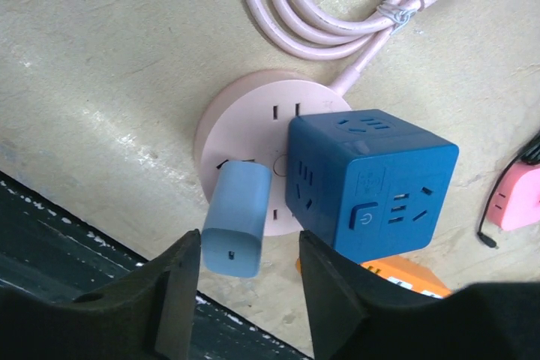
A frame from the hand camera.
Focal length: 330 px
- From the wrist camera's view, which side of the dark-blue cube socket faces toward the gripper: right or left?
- left
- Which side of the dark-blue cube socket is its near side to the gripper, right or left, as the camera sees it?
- left
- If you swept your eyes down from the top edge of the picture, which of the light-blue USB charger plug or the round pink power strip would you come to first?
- the round pink power strip
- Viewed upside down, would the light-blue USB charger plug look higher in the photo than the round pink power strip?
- yes
